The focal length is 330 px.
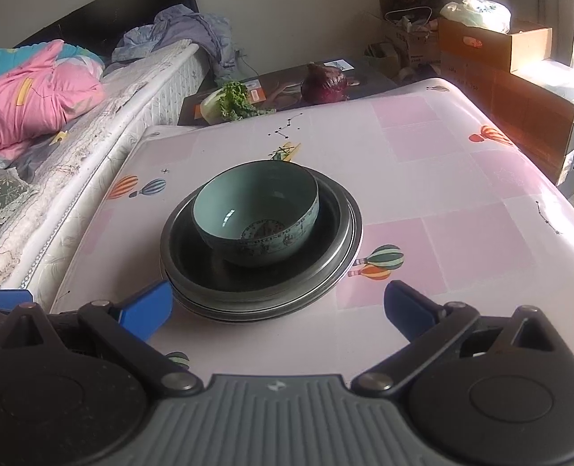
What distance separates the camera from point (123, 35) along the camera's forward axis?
1.317 metres

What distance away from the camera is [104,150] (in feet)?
2.120

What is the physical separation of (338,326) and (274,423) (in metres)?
0.230

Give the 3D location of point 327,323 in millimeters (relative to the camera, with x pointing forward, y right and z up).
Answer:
(273, 34, -77)

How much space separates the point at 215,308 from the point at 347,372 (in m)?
0.113

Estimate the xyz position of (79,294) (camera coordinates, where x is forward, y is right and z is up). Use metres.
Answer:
(0.345, -0.250, -0.080)

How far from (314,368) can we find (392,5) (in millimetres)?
1865

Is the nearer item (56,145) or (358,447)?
(358,447)

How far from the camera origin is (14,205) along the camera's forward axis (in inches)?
17.05

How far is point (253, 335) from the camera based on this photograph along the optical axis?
277 mm

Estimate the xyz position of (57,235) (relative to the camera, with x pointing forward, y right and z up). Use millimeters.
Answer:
(495, -408, -13)

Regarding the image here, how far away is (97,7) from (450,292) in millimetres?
2151

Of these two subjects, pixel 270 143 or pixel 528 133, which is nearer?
pixel 270 143

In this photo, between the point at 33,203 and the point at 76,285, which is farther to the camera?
the point at 33,203

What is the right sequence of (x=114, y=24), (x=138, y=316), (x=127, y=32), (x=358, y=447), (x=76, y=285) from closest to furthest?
1. (x=358, y=447)
2. (x=138, y=316)
3. (x=76, y=285)
4. (x=127, y=32)
5. (x=114, y=24)

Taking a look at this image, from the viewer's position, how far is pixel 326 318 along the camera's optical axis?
10.91 inches

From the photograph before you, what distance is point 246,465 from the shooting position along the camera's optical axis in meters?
0.040

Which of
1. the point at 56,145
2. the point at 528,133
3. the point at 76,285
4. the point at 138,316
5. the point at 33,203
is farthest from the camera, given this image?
the point at 528,133

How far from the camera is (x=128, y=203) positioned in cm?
46.4

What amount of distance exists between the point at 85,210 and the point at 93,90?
1.552 ft

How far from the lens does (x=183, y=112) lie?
81.9cm

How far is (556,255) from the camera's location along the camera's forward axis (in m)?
0.254

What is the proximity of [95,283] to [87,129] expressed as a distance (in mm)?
465
